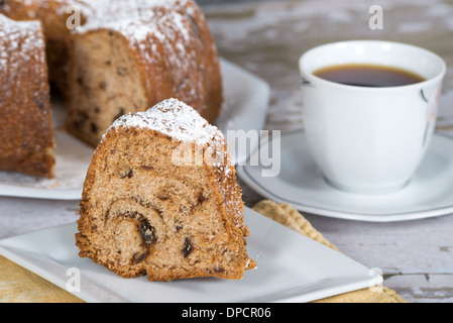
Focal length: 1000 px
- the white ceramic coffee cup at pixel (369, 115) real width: 0.083 m
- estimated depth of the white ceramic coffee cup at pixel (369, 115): 0.535 m
